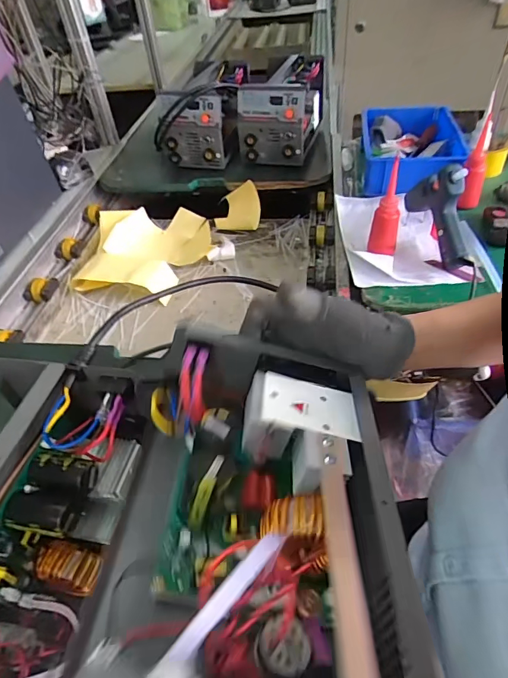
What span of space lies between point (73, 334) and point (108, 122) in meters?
0.740

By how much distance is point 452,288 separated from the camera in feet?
2.261

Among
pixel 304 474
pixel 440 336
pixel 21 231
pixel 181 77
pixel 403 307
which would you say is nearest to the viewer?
pixel 304 474

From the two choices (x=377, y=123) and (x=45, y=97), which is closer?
(x=377, y=123)

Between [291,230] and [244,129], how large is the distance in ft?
0.916

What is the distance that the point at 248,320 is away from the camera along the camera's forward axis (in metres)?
0.374

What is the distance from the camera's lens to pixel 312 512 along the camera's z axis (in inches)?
10.71

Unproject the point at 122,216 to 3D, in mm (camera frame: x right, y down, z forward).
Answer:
(-317, -296, 1032)

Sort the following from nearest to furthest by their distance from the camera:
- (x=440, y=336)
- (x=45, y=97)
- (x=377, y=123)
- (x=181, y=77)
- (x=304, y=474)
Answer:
(x=304, y=474)
(x=440, y=336)
(x=377, y=123)
(x=45, y=97)
(x=181, y=77)

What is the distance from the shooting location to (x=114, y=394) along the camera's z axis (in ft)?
1.275

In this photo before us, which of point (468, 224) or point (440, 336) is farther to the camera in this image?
point (468, 224)

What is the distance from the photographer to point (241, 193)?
3.320 feet

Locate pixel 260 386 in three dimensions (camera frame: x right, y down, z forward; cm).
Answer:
(0.5, 3.7, 33.6)

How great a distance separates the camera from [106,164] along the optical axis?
3.939 feet

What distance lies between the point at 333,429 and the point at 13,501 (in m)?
0.271

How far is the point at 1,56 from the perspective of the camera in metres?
0.876

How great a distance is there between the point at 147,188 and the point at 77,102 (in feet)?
1.286

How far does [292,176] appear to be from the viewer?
3.385 feet

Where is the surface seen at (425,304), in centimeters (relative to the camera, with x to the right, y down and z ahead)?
(26.8, -5.3, 66.9)

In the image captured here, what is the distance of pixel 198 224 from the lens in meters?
1.012

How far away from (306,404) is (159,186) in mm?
886

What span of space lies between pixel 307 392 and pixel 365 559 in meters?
0.123

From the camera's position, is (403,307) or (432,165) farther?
(432,165)
